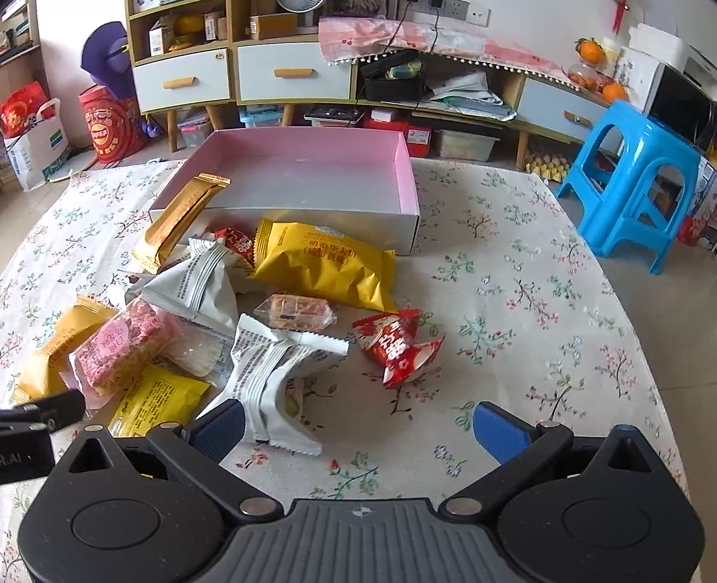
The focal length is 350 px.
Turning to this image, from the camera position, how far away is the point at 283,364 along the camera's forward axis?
0.191m

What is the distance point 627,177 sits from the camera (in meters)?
0.730

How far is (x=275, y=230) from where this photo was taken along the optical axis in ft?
0.888

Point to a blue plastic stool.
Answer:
(635, 174)

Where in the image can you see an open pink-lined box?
(404, 174)

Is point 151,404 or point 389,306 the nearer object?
point 151,404

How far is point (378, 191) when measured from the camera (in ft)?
1.300

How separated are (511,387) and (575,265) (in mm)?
199

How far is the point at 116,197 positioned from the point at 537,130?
122.2cm

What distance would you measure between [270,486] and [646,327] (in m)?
1.029

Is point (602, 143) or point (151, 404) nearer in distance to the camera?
point (151, 404)

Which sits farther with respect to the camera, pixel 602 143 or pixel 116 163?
pixel 116 163

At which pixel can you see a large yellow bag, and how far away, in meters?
[323, 264], 0.254 meters

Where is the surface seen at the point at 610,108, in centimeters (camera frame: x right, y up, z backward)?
(79.1, 60.3, -78.8)

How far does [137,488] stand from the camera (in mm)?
51

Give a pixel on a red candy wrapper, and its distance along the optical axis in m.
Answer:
(399, 347), 0.212 m

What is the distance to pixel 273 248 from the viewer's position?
247 millimetres

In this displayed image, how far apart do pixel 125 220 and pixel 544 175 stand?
1.329 metres

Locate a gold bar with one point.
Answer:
[182,217]

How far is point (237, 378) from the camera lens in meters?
0.181

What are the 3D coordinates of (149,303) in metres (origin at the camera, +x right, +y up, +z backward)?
(-0.147, -0.006, -0.216)

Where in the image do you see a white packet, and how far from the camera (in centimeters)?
[272,387], 17.6 centimeters

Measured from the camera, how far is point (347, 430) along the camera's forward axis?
0.208 metres
